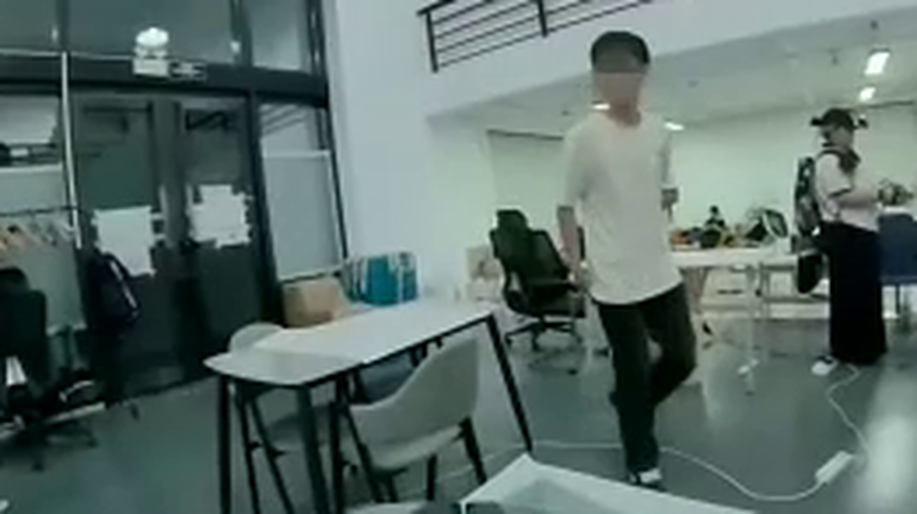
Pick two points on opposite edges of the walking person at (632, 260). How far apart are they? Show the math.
Physical size ≈ 37.9 cm
Opposite edges: (575, 268), (672, 255)
Size in the image = sqrt((672 - 575)^2 + (268 - 255)^2) = 98 px
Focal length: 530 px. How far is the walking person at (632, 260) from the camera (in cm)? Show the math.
Depth = focal length * physical size / size in the image = 530 * 37.9 / 98 = 205.0 cm
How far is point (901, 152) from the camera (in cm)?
596.1
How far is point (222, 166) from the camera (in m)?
4.77
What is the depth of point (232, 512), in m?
2.14
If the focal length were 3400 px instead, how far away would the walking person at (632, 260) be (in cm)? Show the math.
Depth = focal length * physical size / size in the image = 3400 * 37.9 / 98 = 1314.9 cm
